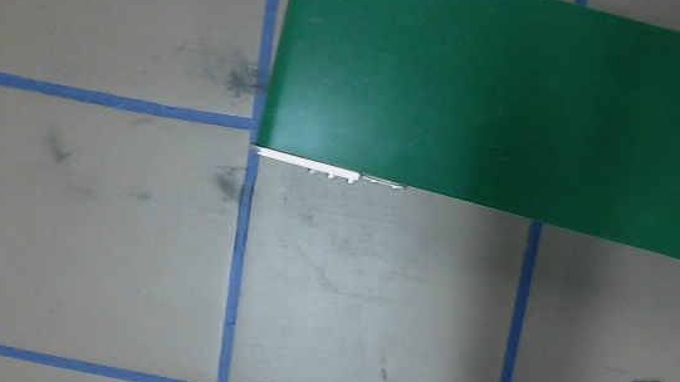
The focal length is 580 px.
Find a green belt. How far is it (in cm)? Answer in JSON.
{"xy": [425, 76], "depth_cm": 40.2}
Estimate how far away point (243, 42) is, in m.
0.475
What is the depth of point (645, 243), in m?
0.405
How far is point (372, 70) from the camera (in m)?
0.403
